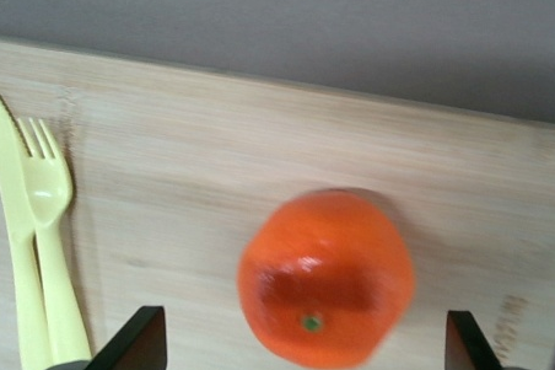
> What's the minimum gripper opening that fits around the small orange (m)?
0.066 m
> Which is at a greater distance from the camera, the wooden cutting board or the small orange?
The wooden cutting board
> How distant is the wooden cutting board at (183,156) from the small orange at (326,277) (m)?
0.099 m
